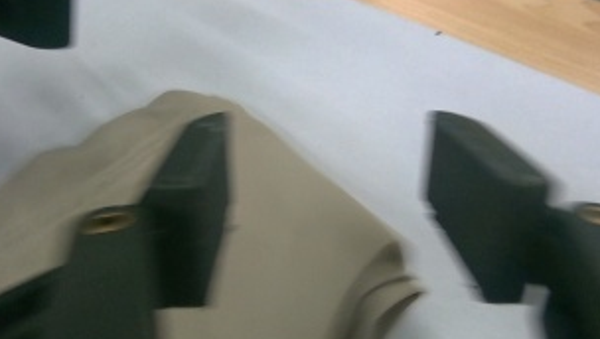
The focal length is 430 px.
Need depth of the cloth at (297, 245) from the camera.
Answer: approximately 188 mm
Need depth of the spot at (81, 174) from the camera.
Answer: approximately 233 mm
Need depth of the spot at (405, 91) from the camera.
Answer: approximately 232 mm
Need depth of the spot at (64, 4) from the camera.
Answer: approximately 139 mm
Need depth of the spot at (488, 140) from the camera.
Answer: approximately 85 mm
Need depth of the spot at (44, 263) from the camera.
Answer: approximately 205 mm
I need to know: is the spot at (366, 136) nearer the camera than the spot at (119, 113) is? (Y/N)
Answer: Y
The spot at (81, 174) is how far from the cloth at (297, 245)?
Answer: approximately 130 mm
